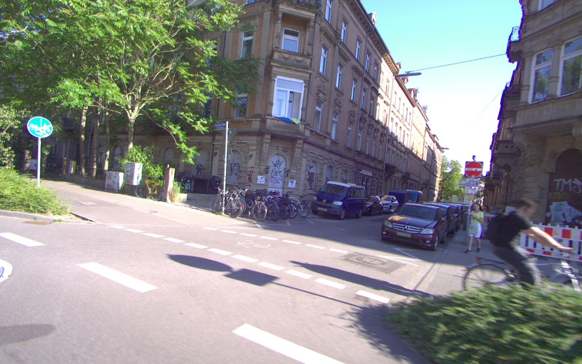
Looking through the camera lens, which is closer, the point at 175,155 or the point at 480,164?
the point at 480,164

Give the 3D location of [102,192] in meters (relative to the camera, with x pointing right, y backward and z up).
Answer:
(-10.11, -15.91, -0.11)

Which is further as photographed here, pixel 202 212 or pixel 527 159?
pixel 527 159

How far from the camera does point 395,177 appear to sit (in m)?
41.6

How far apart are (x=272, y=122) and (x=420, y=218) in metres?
10.4

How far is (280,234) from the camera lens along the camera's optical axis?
31.4 ft

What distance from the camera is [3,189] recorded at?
8.46 metres

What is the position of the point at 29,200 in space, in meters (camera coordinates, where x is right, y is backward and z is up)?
(-7.07, -8.05, -0.27)

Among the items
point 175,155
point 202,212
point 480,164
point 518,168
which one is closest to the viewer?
point 480,164

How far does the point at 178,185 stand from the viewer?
580 inches

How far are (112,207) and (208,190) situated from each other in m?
5.67

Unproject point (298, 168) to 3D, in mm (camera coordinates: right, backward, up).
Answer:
(391, -19228, 1318)

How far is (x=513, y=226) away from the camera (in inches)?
173

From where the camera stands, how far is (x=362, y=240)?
33.0ft

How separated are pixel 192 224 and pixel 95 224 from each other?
271cm

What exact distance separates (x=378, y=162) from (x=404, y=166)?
15099mm

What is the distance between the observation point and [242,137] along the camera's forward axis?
19.2 m

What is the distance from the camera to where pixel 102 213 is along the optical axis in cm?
969

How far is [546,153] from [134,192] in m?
19.0

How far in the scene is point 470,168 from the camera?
11078 millimetres

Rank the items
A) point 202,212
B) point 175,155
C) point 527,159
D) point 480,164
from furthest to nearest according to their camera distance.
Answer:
1. point 175,155
2. point 527,159
3. point 202,212
4. point 480,164

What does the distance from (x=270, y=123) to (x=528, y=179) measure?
42.4 feet

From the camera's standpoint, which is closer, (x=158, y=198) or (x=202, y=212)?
(x=202, y=212)
